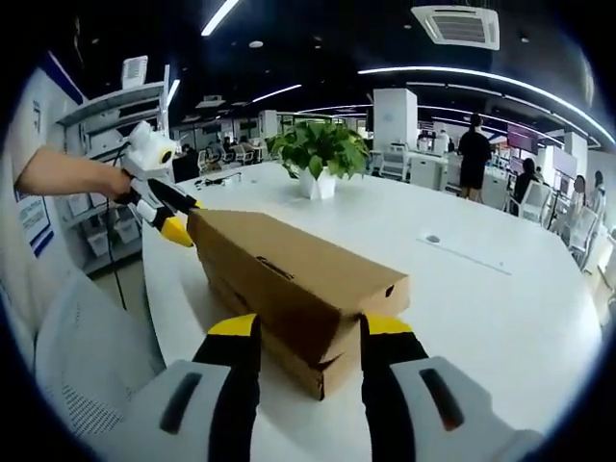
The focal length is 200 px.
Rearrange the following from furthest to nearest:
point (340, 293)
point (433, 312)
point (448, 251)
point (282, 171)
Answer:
point (282, 171) > point (448, 251) > point (433, 312) > point (340, 293)

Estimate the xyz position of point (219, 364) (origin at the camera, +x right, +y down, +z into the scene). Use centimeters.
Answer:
(-3.5, 5.3, 6.0)

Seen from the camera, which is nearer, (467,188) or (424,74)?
(467,188)

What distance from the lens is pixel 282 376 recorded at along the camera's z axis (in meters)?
0.19

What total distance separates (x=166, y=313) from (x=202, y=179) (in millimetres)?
1280

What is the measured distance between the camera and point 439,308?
0.861 ft

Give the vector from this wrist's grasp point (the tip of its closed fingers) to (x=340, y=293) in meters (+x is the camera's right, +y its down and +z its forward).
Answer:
(0.008, -0.016, -0.011)

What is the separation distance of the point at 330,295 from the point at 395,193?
32.78 inches

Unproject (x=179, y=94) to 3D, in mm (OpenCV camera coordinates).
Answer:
(-3460, -3565, 3747)

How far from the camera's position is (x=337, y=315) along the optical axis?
0.10 m

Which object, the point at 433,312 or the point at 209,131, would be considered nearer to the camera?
the point at 433,312

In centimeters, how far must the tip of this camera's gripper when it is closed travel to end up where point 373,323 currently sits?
4.6

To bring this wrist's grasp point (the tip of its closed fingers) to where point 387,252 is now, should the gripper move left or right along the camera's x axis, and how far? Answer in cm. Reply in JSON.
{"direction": "right", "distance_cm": 16.4}

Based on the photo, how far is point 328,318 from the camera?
0.10 m

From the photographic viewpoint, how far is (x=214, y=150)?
18.381 ft

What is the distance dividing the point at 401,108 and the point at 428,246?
5532 mm

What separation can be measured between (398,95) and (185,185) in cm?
552.6

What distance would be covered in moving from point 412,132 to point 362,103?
1740mm

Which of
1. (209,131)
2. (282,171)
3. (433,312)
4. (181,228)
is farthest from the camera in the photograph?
(209,131)

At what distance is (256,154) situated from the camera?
5.48 meters

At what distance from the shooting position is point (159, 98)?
1543 millimetres

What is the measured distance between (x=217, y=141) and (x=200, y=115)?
44.11 inches

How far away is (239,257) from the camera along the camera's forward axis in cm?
16.3

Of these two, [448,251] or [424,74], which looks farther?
[424,74]

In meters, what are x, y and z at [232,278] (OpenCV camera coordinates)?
(-0.070, 0.047, 0.174)

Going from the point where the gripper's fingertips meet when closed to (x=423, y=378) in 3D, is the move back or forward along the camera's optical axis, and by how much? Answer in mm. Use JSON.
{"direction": "back", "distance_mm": 83}

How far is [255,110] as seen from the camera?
5.91 m
